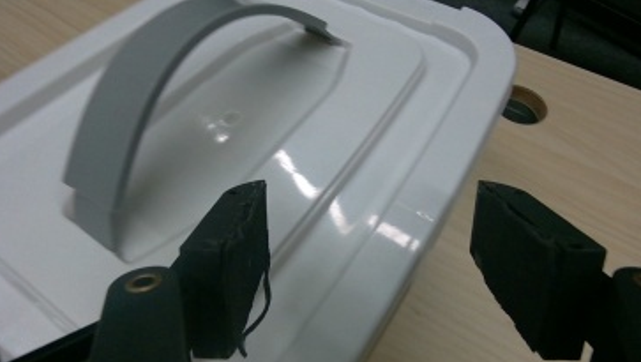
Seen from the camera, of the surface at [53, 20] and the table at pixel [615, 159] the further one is the surface at [53, 20].
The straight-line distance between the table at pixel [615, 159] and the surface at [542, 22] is 54 in.
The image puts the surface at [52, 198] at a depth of 6 in.
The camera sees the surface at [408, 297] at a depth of 9 in.
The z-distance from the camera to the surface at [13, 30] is 15 in.
